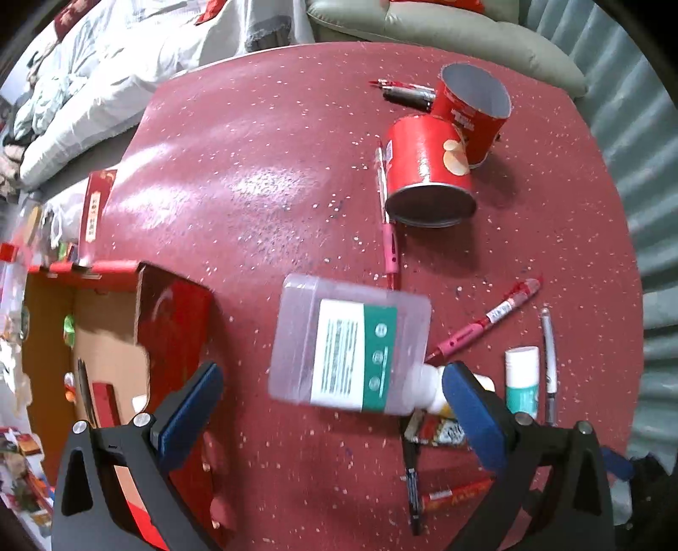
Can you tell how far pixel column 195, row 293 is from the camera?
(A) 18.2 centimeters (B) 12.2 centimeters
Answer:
(A)
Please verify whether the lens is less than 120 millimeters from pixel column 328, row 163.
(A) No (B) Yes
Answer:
(A)
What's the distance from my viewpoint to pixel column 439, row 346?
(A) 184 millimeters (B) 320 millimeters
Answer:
(A)
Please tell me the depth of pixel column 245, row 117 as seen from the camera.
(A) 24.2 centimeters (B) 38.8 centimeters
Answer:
(A)
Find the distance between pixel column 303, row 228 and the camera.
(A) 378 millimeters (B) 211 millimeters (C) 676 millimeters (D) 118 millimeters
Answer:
(B)
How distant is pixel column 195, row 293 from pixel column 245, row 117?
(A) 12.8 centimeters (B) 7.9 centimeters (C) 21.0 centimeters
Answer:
(C)
